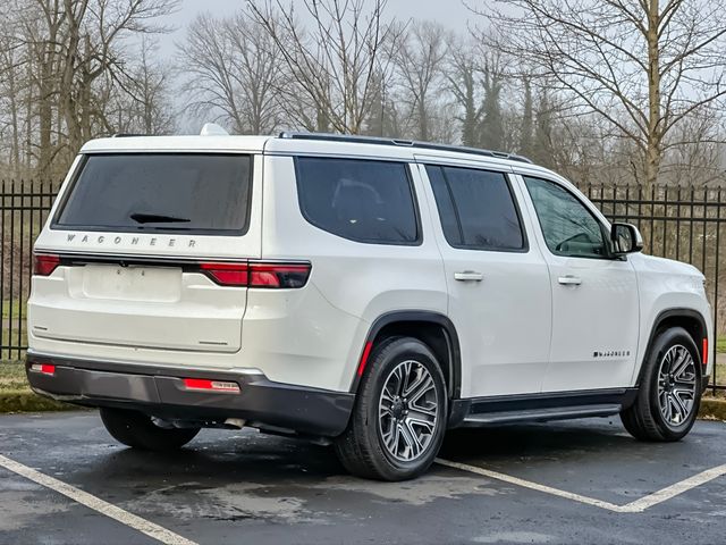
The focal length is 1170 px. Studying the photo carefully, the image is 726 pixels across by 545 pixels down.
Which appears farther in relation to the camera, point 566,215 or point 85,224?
point 566,215

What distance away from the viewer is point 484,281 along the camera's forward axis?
693cm

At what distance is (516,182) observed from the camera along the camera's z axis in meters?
7.55

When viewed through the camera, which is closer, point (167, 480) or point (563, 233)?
point (167, 480)

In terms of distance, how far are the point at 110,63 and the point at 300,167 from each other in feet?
84.7

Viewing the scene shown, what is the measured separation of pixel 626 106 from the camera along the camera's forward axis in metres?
14.9

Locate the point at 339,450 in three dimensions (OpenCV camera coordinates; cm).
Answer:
(-13, 96, 633)

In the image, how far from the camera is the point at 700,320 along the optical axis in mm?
8773

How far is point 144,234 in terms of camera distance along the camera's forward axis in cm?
607

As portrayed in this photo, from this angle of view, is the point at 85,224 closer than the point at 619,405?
Yes

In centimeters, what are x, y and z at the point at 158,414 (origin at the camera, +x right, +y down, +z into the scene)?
(-107, 75, 613)

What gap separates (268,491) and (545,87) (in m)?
10.2

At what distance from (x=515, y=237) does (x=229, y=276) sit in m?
2.25

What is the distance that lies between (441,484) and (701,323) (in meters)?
3.20

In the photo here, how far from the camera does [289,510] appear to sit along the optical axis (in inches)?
221

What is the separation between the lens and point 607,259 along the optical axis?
8023 millimetres

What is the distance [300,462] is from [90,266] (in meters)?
1.83

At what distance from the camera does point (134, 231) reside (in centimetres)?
612

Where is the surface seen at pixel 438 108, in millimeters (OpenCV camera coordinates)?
(2627, -5708, 40750)

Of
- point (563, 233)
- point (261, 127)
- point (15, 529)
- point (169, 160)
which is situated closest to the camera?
point (15, 529)

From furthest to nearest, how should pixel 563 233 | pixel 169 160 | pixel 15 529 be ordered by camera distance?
pixel 563 233
pixel 169 160
pixel 15 529

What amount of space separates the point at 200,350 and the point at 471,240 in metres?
1.95

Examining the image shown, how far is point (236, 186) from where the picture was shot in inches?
237
